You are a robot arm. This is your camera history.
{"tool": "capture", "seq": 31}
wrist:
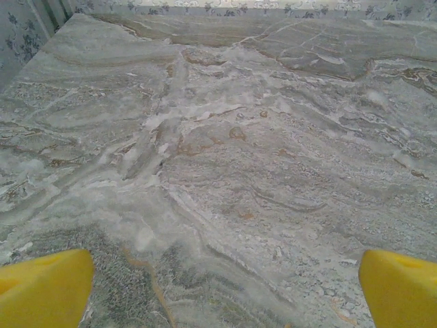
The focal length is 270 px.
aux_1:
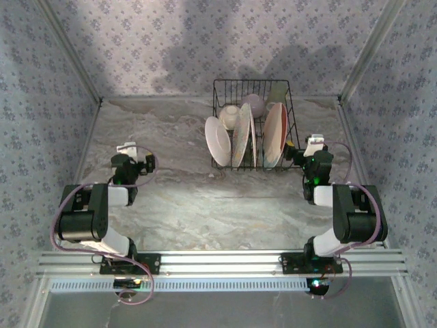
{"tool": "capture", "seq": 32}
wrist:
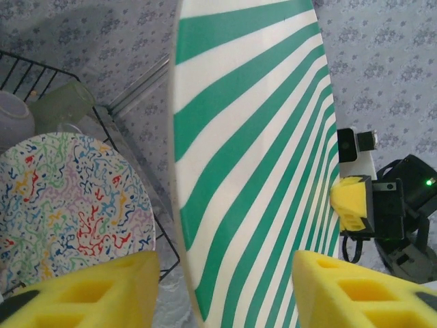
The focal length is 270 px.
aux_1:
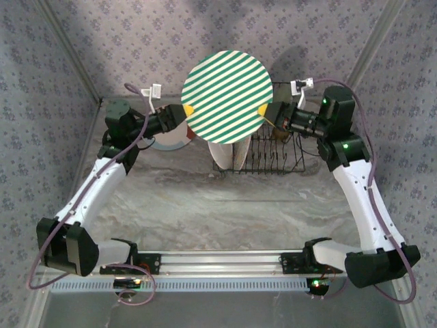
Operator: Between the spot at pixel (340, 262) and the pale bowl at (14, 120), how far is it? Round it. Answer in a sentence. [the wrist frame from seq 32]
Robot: Measured in 3D, the distance from the pale bowl at (14, 120) to the spot at pixel (340, 262) is 0.49 meters.
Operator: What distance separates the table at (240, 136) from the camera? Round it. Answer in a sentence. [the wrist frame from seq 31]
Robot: Looking through the camera, the table at (240, 136) is about 0.22 meters away.
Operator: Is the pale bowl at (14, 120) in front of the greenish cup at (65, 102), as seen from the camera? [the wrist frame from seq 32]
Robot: yes
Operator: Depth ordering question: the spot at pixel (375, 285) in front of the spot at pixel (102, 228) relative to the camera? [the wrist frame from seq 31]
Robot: yes
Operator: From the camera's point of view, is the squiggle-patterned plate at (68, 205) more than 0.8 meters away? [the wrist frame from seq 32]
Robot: no
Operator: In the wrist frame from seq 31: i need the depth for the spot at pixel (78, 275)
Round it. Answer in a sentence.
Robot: The distance between the lens and the spot at pixel (78, 275) is 0.09 meters.
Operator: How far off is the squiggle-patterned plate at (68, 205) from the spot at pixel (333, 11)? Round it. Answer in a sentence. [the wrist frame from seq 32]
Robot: The straight-line distance between the spot at pixel (333, 11) and the squiggle-patterned plate at (68, 205) is 0.76 meters.
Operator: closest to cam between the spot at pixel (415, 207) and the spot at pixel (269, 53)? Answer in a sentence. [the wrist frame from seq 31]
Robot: Looking at the spot at pixel (415, 207) and the spot at pixel (269, 53), the camera sits closer to the spot at pixel (415, 207).
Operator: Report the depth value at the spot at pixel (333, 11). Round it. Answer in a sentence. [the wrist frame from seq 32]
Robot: The distance between the lens and the spot at pixel (333, 11) is 0.70 meters.
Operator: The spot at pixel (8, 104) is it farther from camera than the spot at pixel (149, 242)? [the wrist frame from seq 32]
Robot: yes
